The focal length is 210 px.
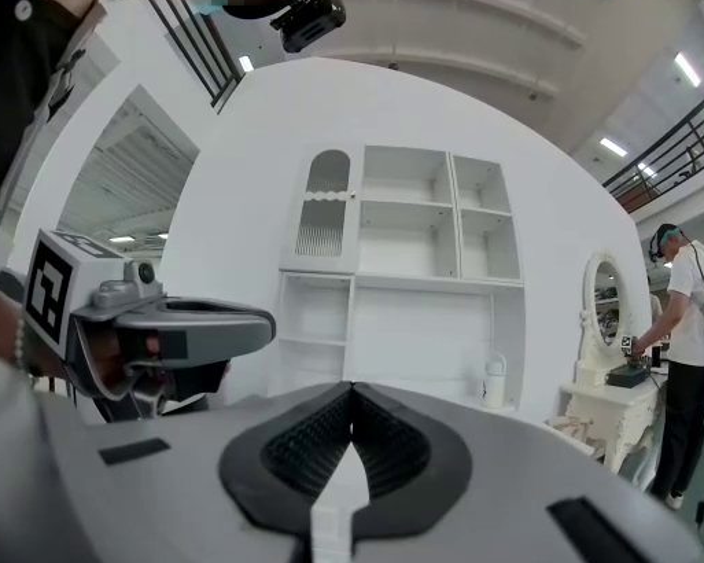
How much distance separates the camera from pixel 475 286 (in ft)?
2.51

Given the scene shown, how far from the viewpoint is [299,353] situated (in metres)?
0.95

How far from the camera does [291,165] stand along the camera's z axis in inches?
47.67

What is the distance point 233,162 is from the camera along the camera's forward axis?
4.197 ft

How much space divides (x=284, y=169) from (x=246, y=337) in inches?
53.63

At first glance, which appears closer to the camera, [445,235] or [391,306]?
[445,235]

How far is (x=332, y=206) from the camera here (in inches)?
32.08

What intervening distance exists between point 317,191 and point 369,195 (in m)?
0.37

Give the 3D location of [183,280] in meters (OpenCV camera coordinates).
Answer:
(-1.081, -0.010, 1.118)

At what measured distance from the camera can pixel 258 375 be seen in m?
0.92

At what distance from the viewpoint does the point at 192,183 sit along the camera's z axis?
50.98 inches

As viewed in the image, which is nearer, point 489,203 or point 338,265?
point 338,265

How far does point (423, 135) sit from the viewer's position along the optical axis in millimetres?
1202

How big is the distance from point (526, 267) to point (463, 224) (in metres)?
0.50

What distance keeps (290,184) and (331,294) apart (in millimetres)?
730

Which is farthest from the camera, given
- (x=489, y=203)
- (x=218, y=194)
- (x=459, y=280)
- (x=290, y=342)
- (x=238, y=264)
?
(x=218, y=194)

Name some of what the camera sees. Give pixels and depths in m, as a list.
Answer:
- white container [496, 383]: 0.662 m

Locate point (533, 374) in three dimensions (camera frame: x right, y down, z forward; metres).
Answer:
(0.988, 0.501, 0.849)
